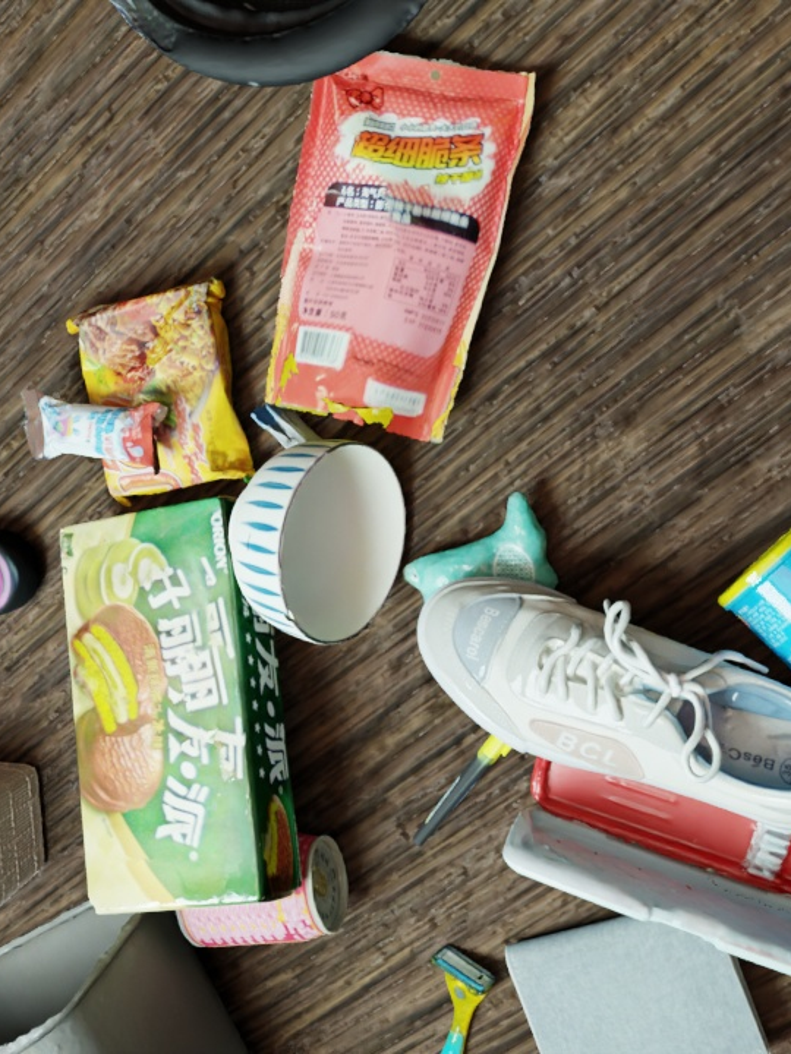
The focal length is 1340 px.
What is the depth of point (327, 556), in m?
0.743
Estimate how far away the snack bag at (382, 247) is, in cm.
75.3
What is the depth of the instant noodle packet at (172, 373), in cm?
82.6
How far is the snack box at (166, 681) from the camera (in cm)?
81.3
